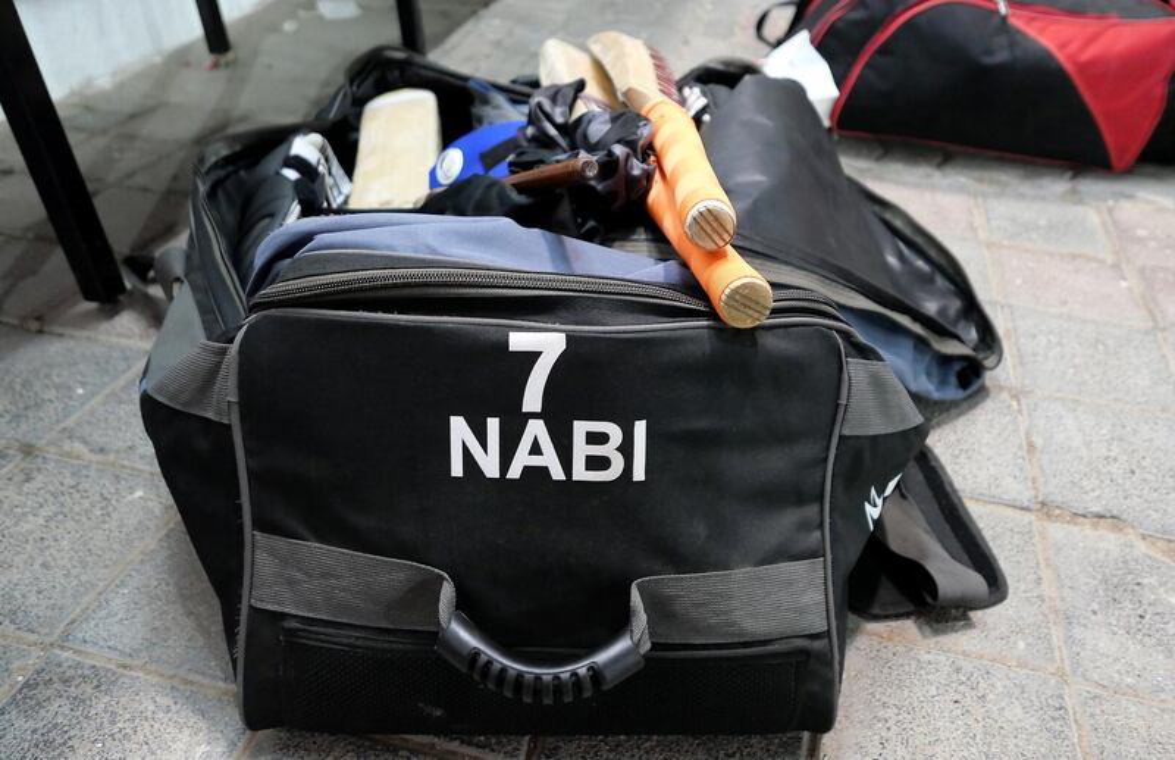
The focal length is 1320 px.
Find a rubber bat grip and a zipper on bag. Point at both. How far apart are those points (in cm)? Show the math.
Rubber bat grip: pixel (713, 265), depth ≈ 89.6 cm
Zipper on bag: pixel (505, 281), depth ≈ 87.9 cm
Offset in the image plane ≈ 14.0 cm
Depth offset = 89.6 - 87.9 = 1.7 cm
Straight-line distance = √(offset in the image plane² + depth offset²) = √(14.0² + 1.7²) = 14.1 cm
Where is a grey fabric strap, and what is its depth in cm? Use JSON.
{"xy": [435, 594], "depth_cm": 89.7}
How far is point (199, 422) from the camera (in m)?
0.921
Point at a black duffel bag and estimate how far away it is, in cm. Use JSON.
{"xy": [529, 475], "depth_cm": 88.5}
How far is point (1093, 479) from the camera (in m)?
1.210
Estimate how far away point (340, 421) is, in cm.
88.3
